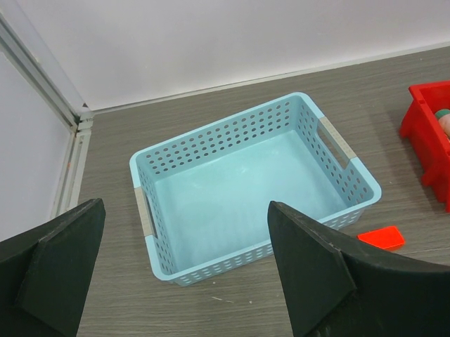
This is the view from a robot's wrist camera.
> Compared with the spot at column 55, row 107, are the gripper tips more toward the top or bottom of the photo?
bottom
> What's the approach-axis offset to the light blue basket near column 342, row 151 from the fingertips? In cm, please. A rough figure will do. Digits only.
20
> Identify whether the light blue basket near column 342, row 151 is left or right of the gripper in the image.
right
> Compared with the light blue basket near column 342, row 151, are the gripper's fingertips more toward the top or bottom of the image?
bottom
